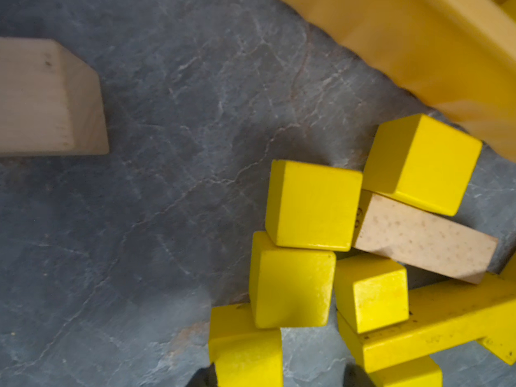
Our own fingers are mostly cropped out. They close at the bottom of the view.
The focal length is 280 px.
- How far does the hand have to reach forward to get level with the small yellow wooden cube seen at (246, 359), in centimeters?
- 1.5 cm
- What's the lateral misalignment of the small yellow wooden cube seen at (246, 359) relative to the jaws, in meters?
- 0.011 m left
